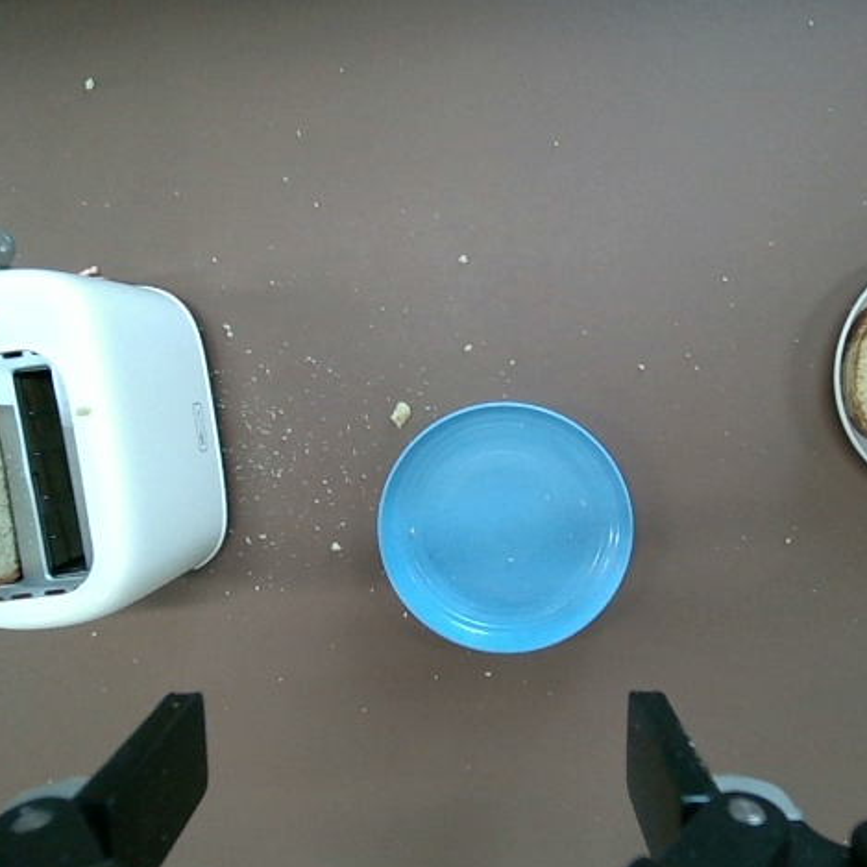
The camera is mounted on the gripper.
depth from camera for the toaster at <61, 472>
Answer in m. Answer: I'd estimate 0.442 m.
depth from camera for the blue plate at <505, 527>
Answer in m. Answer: I'd estimate 0.573 m.
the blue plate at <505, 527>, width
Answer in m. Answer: Maybe 0.199 m.
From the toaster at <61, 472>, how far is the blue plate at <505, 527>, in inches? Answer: Just about 12.4 in.
